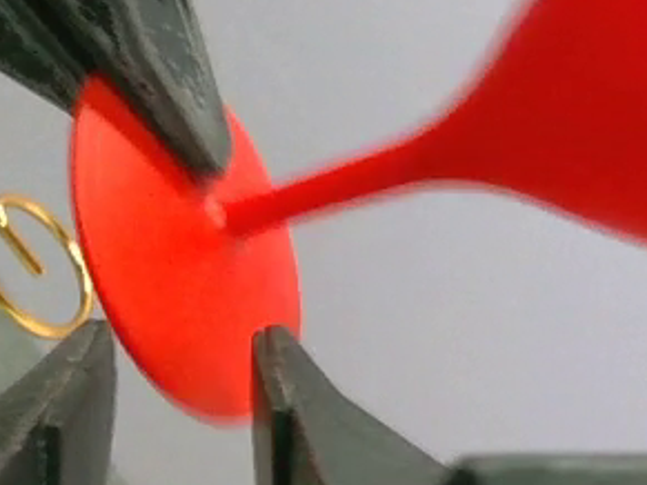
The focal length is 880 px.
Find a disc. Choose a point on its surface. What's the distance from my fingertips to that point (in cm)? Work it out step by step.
Where the fingertips would meet: at (198, 330), depth: about 14.9 cm
Disc: at (187, 292), depth: about 16.2 cm
Ahead = object depth - fingertip depth = 16.2 - 14.9 = 1.3 cm
Right of the fingertips: about -0.2 cm
Down from the fingertips: about -0.6 cm
Total distance = sqrt(ahead^2 + right^2 + down^2) = sqrt(1.3^2 + (-0.2)^2 + (-0.6)^2) = 1.4 cm
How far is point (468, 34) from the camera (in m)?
0.62
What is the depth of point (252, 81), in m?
0.67
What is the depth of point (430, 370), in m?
0.68
